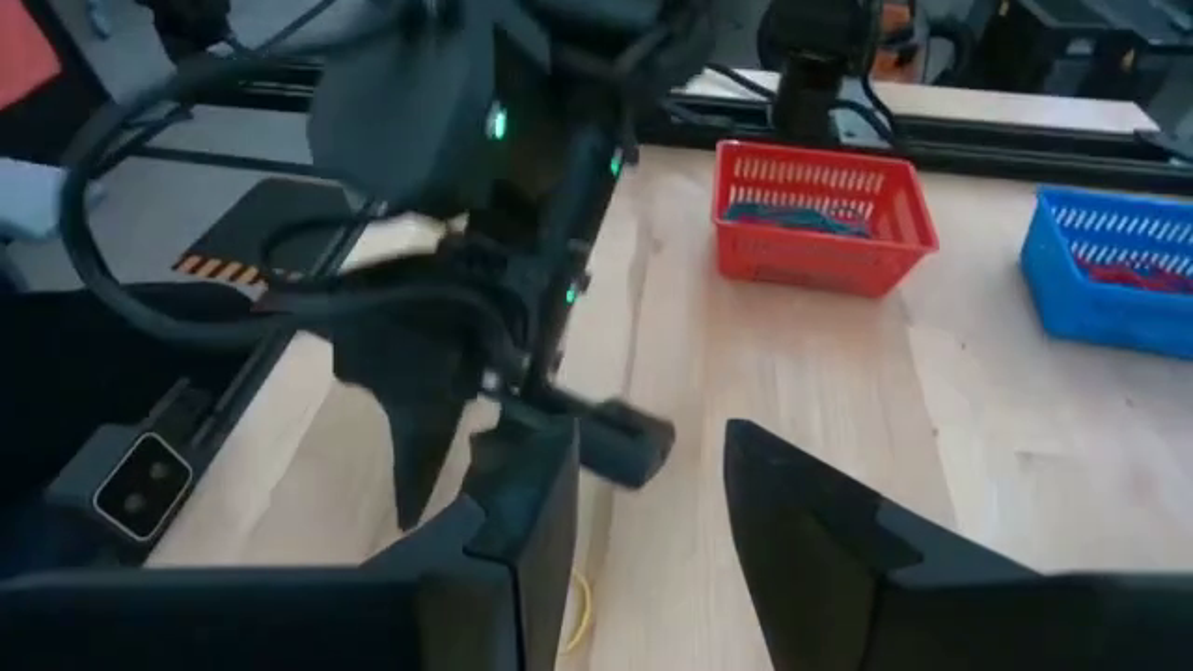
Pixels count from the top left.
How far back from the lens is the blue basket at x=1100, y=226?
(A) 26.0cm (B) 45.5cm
(B)
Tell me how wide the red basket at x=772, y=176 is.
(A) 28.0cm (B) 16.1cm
(B)
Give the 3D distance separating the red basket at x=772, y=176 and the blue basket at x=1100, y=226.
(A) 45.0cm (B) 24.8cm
(B)
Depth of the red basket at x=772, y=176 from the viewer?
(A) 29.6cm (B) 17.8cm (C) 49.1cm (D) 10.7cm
(C)
